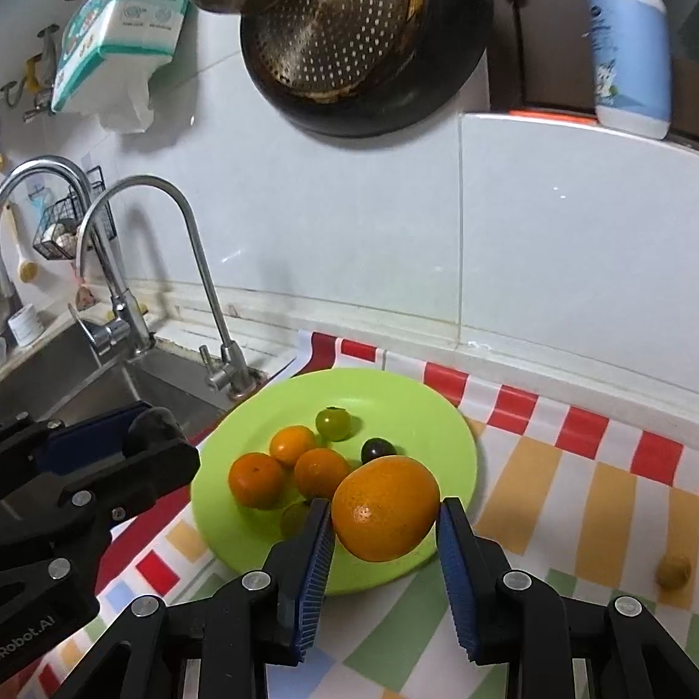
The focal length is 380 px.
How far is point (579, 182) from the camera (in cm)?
20.3
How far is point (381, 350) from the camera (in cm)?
36.9
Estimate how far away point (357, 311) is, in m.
0.380
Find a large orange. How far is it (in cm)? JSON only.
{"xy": [385, 507], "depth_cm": 10.9}
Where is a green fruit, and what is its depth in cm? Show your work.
Position in the image: (334, 422)
Edge pixels: (315, 424), (354, 424)
Apparent span = 354 - 315 = 39 px
Physical span ≈ 3.1 cm
Depth = focal length * physical span / apparent span = 380 * 3.1 / 39 = 30.2 cm
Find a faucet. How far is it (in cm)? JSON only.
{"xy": [206, 273], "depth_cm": 31.8}
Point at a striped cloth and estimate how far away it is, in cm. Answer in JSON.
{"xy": [628, 476], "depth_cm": 25.9}
